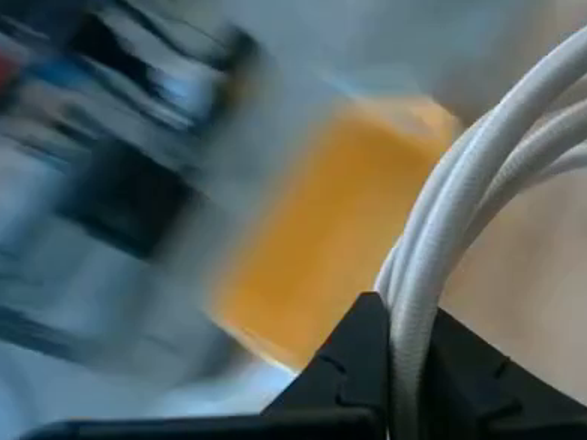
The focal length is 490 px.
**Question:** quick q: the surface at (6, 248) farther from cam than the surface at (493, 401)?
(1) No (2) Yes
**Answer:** 2

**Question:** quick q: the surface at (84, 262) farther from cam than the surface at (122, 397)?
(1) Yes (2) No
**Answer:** 1

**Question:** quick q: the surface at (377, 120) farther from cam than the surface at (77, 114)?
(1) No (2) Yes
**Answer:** 1

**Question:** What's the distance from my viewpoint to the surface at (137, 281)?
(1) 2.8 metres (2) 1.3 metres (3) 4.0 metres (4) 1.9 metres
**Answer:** 1

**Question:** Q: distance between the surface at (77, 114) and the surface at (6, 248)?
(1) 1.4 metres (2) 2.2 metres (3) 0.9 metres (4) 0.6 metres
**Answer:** 3

